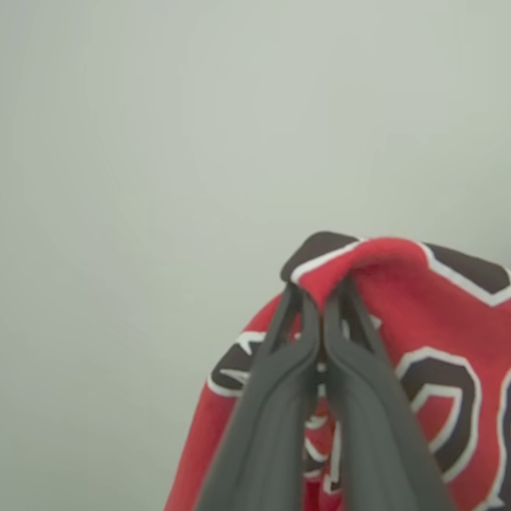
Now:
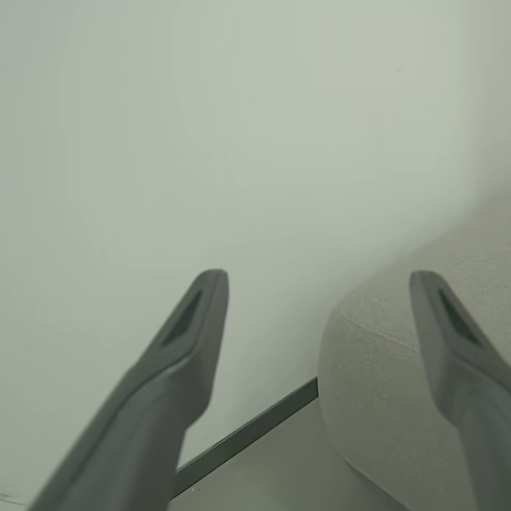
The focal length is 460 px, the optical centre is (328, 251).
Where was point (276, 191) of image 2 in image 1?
[487, 144]
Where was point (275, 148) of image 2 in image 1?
[483, 100]
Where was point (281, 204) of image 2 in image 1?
[494, 157]
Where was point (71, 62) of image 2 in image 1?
[298, 56]
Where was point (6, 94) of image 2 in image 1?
[254, 95]
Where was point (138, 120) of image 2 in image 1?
[357, 97]
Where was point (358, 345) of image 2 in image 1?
out of view
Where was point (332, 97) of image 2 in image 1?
out of view
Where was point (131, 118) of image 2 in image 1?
[350, 96]
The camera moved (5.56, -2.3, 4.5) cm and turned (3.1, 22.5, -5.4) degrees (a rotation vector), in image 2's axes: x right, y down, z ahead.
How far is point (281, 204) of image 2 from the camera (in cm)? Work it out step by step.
Same point in image 1: (494, 157)
Lens distortion: small
Without the rotation = (494, 157) rotated by (-3.1, -22.5, 5.4) degrees = (313, 194)
Disparity in x = 313 - 281 = 32 px
Pixels from centre = 313 - 328 = -15 px
Depth = (focal length * move right - pixels from centre * move ahead) / disparity = (460 * 5.56 - (-15) * 4.5) / 32 = (2557.6 - (-67.5)) / 32 = 2625.1 / 32 = 82.0 cm
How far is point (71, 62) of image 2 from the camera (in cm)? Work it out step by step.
Same point in image 1: (298, 56)
Lens distortion: too large to triangulate
Estimated depth ≈ 57.8 cm
